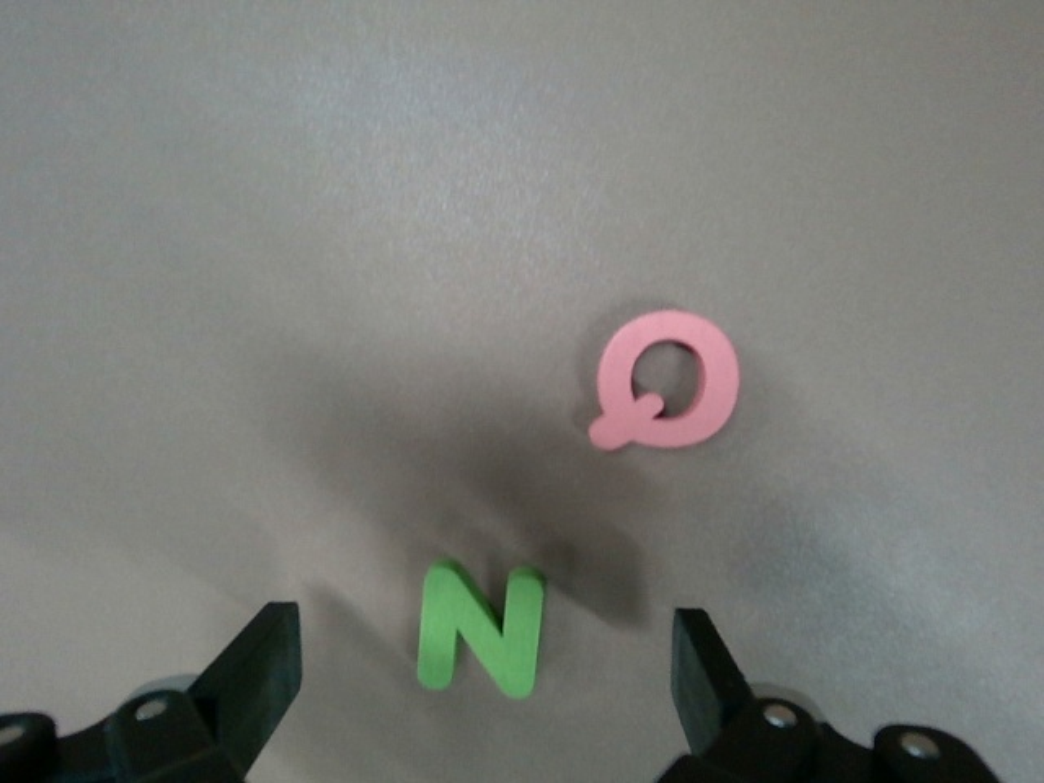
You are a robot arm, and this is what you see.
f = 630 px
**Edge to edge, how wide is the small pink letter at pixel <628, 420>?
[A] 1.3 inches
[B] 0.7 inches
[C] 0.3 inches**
A

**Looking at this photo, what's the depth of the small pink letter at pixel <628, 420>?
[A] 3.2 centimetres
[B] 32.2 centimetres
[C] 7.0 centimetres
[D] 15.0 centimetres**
D

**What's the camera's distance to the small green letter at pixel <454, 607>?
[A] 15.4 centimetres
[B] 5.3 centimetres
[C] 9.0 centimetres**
A

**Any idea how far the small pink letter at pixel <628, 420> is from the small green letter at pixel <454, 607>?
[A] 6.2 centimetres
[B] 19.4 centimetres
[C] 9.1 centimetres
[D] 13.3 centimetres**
A

